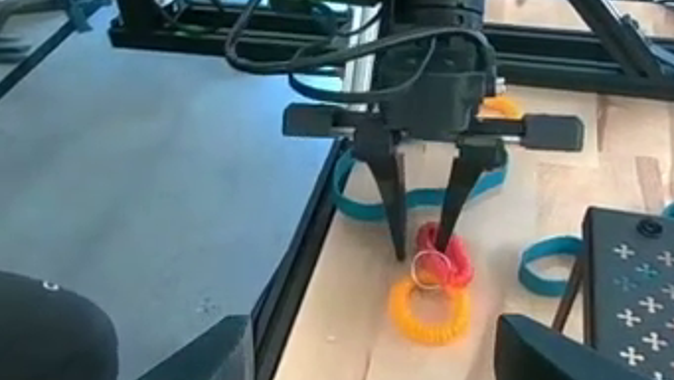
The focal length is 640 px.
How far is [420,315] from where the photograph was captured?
0.39m

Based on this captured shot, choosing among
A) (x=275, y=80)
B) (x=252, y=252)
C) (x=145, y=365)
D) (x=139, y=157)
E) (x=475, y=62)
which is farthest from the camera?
(x=275, y=80)

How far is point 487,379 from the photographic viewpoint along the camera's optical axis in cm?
35.9

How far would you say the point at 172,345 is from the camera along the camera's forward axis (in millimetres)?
1406

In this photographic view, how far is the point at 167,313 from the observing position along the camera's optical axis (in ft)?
4.82

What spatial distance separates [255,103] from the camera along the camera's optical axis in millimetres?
2113

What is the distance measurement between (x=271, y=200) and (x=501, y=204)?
1326mm

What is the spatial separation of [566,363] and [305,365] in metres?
0.30

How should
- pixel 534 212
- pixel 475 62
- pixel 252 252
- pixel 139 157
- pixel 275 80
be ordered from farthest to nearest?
pixel 275 80 → pixel 139 157 → pixel 252 252 → pixel 534 212 → pixel 475 62

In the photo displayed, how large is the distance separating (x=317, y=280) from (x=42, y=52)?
7.835 feet

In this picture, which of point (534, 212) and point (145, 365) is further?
point (145, 365)

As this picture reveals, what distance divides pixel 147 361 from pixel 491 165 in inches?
45.75

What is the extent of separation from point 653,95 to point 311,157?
1390 millimetres

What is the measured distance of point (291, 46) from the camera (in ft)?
2.03

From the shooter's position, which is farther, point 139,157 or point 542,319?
point 139,157

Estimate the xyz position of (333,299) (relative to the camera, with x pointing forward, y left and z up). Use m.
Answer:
(0.405, 0.003, -0.070)

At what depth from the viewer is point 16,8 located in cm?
268.5

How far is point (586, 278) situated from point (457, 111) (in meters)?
0.13

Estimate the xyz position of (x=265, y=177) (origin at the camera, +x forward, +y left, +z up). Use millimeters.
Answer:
(1839, 204, 35)

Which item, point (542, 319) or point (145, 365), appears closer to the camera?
point (542, 319)

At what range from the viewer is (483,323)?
1.271 ft

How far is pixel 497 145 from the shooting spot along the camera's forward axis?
15.87 inches

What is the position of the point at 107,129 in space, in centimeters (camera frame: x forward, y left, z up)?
(203.7, 72.8, 19.0)
